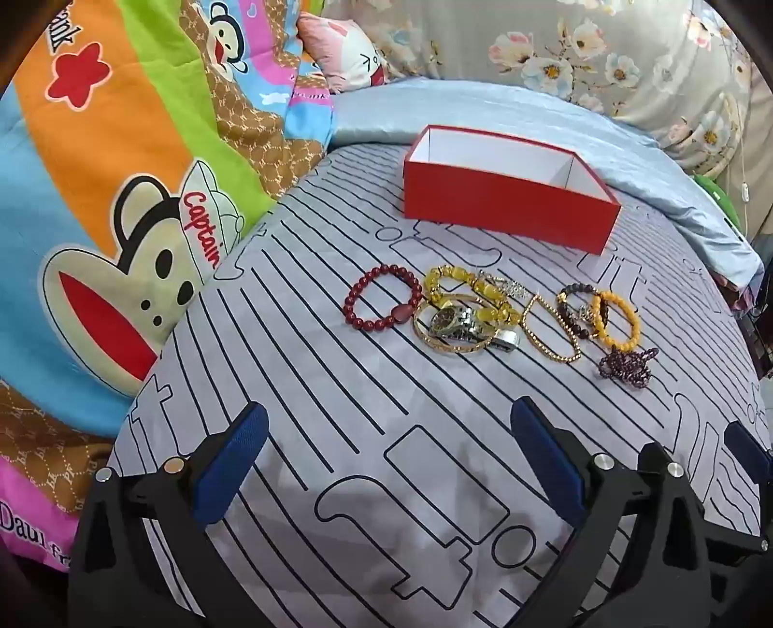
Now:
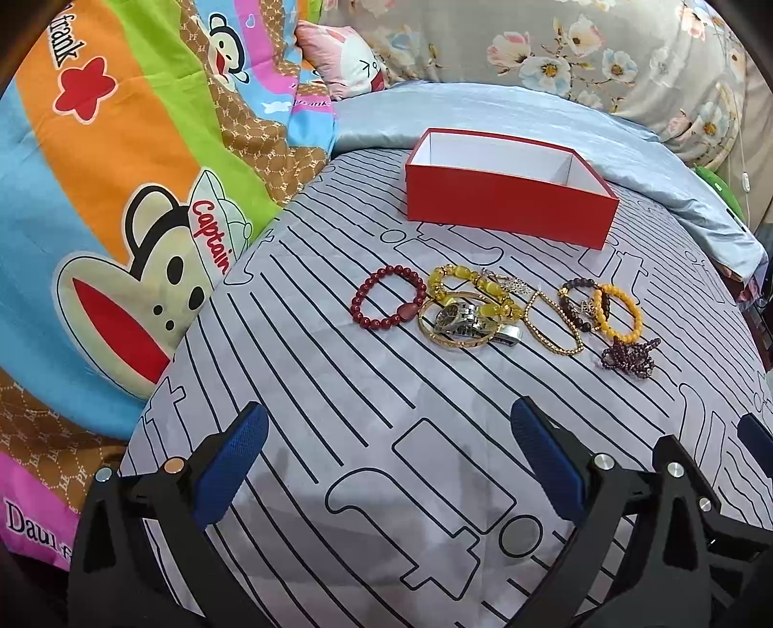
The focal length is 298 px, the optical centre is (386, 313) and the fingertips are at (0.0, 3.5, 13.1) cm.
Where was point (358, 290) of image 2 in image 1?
[351, 289]
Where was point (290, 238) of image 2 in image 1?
[283, 233]
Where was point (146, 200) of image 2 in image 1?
[136, 190]
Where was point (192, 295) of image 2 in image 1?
[180, 290]
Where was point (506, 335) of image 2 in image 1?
[502, 340]
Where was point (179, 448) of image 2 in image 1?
[165, 448]
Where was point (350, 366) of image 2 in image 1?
[342, 369]
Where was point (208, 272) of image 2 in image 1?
[198, 267]
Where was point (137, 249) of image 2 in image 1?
[126, 241]
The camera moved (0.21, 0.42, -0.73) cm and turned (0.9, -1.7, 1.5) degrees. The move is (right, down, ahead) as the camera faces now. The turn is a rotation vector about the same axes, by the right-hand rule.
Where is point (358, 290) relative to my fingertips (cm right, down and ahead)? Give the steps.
Same point in image 1: (351, 289)
Lens distortion: small
With the camera's turn undone = (351, 289) rotated by (-0.9, 1.7, -1.5) degrees = (359, 295)
Disparity in y = 295 - 290 = 5 px, too small to triangulate
Estimated depth ≈ 24.6 cm
Right of the camera = (x - centre x) * depth / focal length = (358 - 386) * 24.6 / 298 = -2.3 cm
Down from the camera = (y - centre y) * depth / focal length = (290 - 313) * 24.6 / 298 = -1.9 cm
From the fingertips = (right, down, depth) - fingertips = (-2.3, -1.9, 24.6) - (0.0, 3.5, 13.1) = (-2.3, -5.4, 11.5) cm
If I closed now, would that point be between the fingertips? no
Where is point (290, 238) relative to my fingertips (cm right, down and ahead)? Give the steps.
Same point in image 1: (283, 233)
Lens distortion: small
With the camera's turn undone = (283, 233) rotated by (-0.9, 1.7, -1.5) degrees = (291, 241)
Disparity in y = 241 - 238 = 3 px, too small to triangulate
Estimated depth ≈ 30.2 cm
Right of the camera ≈ -10.3 cm
Down from the camera ≈ -8.1 cm
From the fingertips = (right, down, depth) - fingertips = (-10.3, -8.1, 30.2) - (0.0, 3.5, 13.1) = (-10.3, -11.6, 17.1) cm
If I closed now, would that point be between the fingertips? no
